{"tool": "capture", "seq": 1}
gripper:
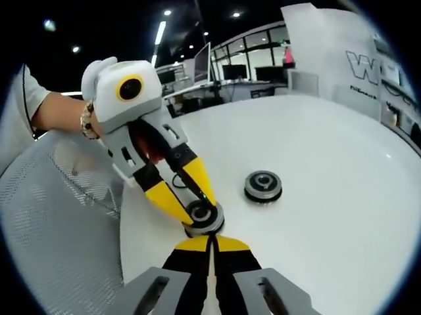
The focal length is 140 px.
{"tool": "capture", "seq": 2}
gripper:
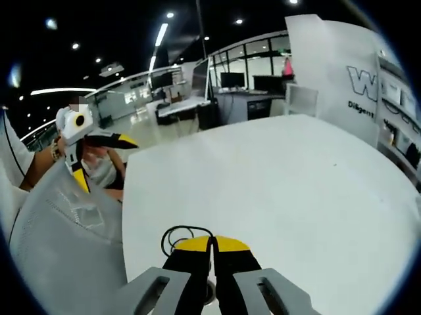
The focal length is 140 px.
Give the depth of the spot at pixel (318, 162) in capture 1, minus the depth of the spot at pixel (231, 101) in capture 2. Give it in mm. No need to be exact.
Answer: -1985 mm
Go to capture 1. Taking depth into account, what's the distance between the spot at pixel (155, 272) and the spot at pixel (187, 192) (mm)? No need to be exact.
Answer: 135 mm
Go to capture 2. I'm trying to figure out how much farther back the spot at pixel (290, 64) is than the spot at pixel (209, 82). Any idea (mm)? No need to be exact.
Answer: 915 mm
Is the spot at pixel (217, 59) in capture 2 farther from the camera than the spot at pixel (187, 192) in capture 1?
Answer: yep
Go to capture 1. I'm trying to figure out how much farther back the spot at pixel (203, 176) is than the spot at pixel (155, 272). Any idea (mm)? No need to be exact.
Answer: 80 mm
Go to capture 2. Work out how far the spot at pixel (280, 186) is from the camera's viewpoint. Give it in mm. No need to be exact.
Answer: 282 mm
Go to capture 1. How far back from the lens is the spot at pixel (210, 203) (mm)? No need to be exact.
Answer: 129 mm
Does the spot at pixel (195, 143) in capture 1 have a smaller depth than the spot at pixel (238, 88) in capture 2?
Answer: yep
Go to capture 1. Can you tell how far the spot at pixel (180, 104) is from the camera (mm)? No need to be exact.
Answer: 3986 mm
